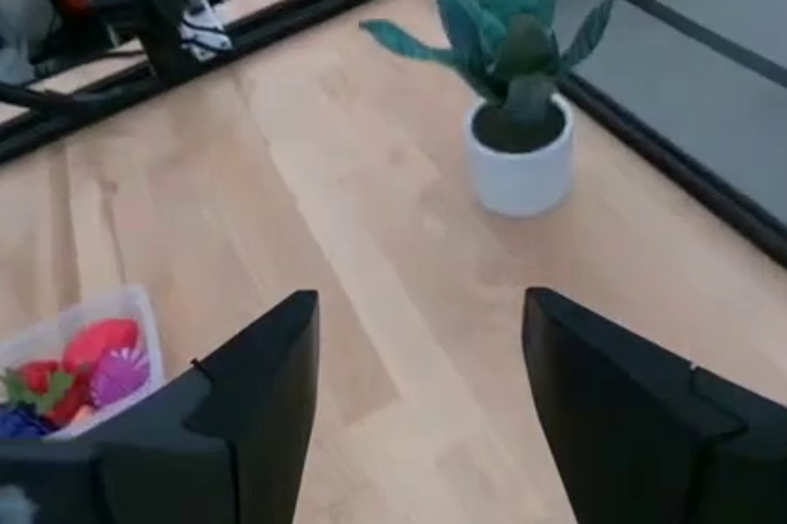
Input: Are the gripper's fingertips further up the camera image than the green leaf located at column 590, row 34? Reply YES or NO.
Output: NO.
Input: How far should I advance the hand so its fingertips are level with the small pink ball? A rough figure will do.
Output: 30 centimeters.
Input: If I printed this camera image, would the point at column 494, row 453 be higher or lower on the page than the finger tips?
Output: Lower.
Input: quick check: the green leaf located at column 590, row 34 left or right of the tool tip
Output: Right.
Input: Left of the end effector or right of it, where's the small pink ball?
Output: Left.
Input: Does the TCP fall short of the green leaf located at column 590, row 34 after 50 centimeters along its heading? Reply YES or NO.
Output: NO.
